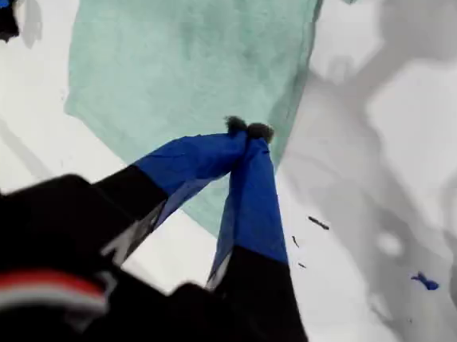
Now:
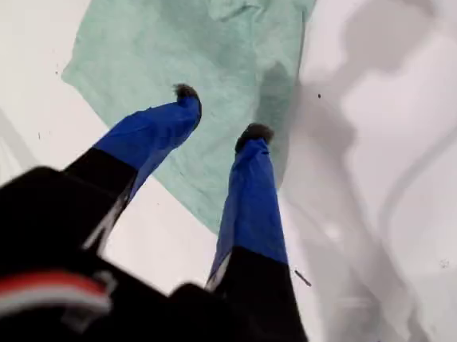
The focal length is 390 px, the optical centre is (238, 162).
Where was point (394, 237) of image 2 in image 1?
[397, 142]
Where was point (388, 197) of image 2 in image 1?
[375, 95]
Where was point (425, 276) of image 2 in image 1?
[449, 177]
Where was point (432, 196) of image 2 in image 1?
[423, 72]
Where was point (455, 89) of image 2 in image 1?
out of view
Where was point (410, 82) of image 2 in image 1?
out of view
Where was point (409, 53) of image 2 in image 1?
out of view
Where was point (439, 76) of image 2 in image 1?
out of view
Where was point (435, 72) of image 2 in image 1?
out of view
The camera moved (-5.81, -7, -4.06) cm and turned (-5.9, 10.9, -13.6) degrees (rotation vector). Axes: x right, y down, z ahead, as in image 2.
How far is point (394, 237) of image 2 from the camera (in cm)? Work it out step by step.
Same point in image 1: (397, 142)
Lens distortion: small
Without the rotation = (397, 142) rotated by (5.9, -10.9, 13.6) degrees = (322, 132)
Disparity in y = 132 - 237 = -105 px
Pixels from centre = 132 - 162 = -30 px
Depth = (focal length * move down - pixels from centre * move ahead) / disparity = (390 * (-7) - (-30) * (-4.06)) / (-105) = (-2730 - 121.8) / (-105) = -2851.8 / (-105) = 27.2 cm
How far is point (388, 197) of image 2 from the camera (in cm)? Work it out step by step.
Same point in image 1: (375, 95)
Lens distortion: small
Without the rotation = (375, 95) rotated by (5.9, -10.9, 13.6) degrees = (314, 82)
Disparity in y = 82 - 197 = -115 px
Pixels from centre = 82 - 162 = -80 px
Depth = (focal length * move down - pixels from centre * move ahead) / disparity = (390 * (-7) - (-80) * (-4.06)) / (-115) = (-2730 - 324.8) / (-115) = -3054.8 / (-115) = 26.6 cm
